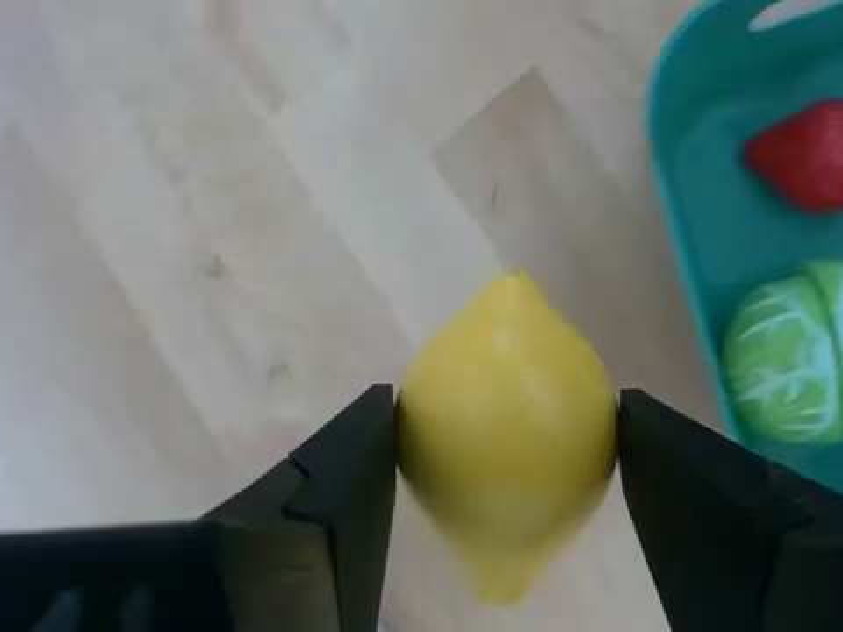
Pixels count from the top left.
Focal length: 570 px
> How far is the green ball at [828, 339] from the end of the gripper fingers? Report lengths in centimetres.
Around 8.9 cm, I'd say.
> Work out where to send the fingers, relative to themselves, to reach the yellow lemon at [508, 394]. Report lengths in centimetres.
0.4 cm left, 1.3 cm up and 1.5 cm back, gripper frame.
